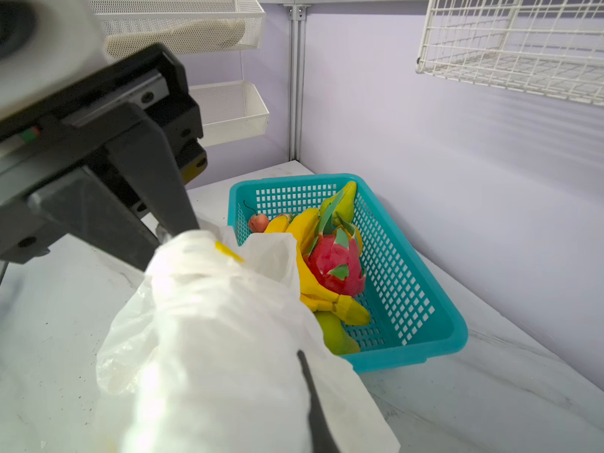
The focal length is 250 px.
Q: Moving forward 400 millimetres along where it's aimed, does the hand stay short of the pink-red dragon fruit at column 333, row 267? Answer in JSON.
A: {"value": false}
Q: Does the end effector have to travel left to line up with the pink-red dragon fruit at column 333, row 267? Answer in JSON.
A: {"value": false}
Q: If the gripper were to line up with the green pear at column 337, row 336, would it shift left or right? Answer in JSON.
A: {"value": "right"}
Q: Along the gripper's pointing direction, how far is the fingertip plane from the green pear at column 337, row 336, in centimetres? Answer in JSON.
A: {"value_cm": 15}
